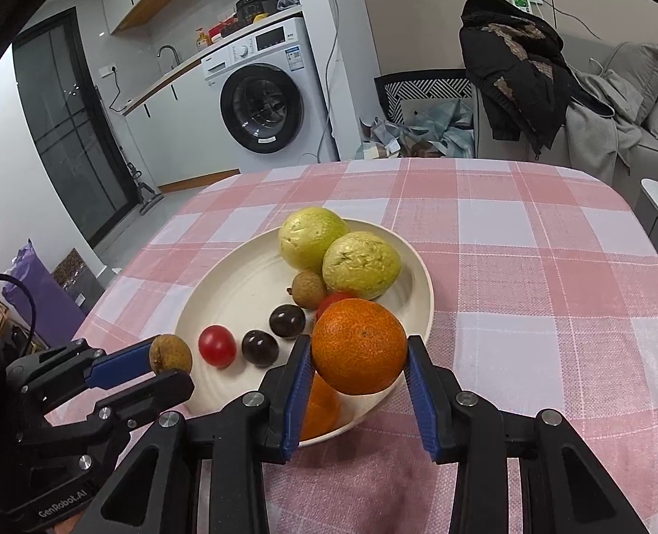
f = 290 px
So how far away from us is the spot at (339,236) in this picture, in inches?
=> About 8.6 in.
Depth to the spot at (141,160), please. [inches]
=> That's 81.1 in.
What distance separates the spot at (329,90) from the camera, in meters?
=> Its depth is about 1.128 m.
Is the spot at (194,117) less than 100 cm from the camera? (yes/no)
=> no
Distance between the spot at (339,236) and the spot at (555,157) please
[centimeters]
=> 94.9 cm or so.
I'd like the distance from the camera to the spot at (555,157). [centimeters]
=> Around 69.6 cm.
